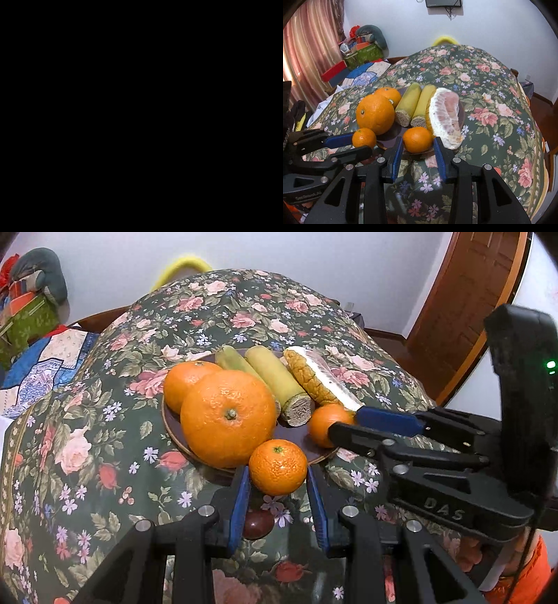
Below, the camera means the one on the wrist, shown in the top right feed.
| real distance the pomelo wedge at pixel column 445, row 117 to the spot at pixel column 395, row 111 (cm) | 8.5 |
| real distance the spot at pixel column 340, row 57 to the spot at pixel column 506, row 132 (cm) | 197.4 |
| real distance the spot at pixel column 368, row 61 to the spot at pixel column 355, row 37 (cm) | 81.6 |
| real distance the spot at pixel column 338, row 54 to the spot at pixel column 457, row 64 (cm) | 177.2 |
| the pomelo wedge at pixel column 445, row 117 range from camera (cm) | 14.3 |
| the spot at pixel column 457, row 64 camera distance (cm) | 34.9 |
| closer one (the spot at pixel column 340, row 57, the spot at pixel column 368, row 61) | spot at pixel column 368, row 61 |
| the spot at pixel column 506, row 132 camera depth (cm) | 15.0 |
